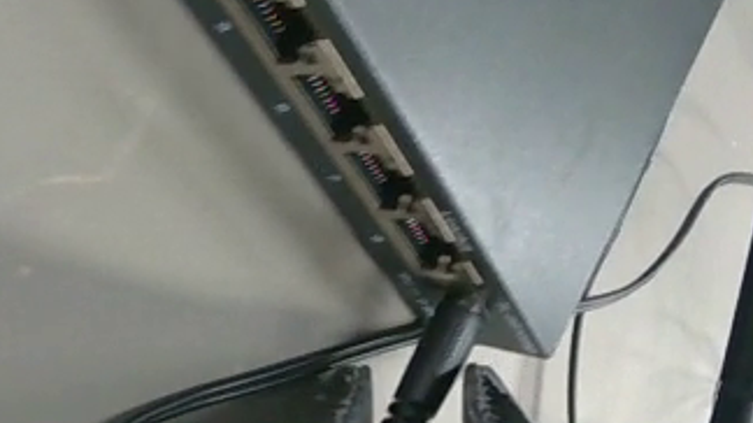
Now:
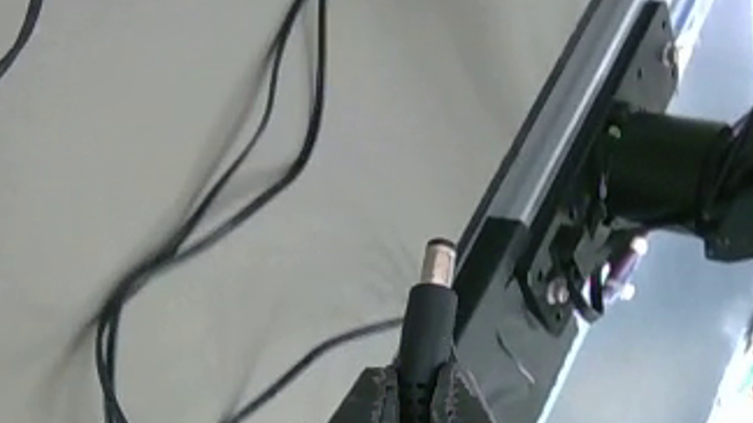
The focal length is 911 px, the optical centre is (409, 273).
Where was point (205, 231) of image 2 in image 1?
out of view
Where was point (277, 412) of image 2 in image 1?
out of view
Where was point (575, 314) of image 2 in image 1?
out of view
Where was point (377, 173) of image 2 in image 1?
[664, 218]
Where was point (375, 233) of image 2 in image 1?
[674, 288]
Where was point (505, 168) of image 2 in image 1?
out of view
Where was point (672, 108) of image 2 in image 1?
out of view
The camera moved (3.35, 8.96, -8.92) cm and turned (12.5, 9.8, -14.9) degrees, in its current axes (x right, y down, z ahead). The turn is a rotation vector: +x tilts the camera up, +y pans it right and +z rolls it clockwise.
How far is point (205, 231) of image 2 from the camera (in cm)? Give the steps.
Same point in image 1: out of view, so can't triangulate
Estimated depth ≈ 27.2 cm
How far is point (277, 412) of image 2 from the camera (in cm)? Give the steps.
Same point in image 1: out of view, so can't triangulate
Estimated depth ≈ 32.1 cm
